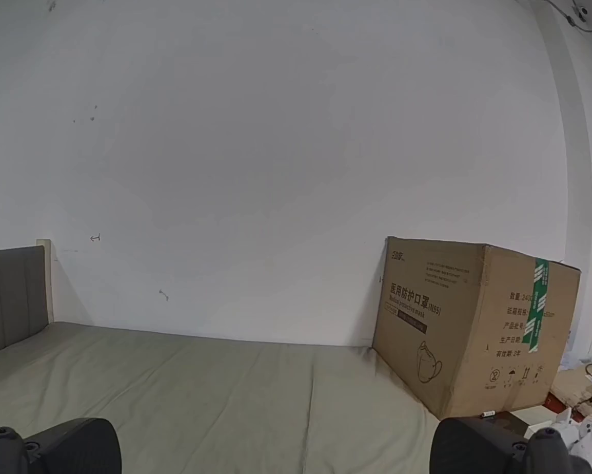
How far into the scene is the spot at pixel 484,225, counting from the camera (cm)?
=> 127.0 cm
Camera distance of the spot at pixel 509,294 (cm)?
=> 64.2 cm
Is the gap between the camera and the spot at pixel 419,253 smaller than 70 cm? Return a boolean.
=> False
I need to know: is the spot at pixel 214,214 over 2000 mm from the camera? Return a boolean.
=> False
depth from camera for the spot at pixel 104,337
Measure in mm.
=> 927 mm
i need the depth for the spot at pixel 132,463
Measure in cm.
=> 36.1 cm
